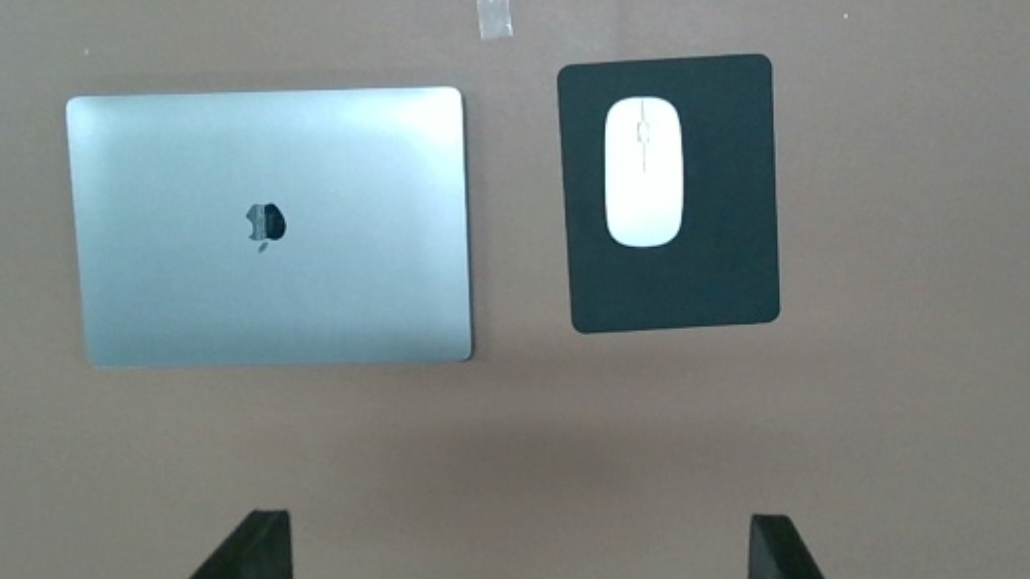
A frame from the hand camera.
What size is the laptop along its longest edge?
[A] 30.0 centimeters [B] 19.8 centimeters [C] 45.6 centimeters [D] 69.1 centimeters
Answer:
A
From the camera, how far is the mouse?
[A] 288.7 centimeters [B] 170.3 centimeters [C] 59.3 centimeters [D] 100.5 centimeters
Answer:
C
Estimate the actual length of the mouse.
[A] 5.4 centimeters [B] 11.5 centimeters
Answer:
B
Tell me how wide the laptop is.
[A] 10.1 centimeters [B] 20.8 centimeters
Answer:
B
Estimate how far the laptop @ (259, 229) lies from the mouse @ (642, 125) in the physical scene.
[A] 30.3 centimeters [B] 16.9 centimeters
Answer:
A
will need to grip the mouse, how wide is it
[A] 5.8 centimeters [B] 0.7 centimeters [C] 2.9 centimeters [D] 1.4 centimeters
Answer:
A
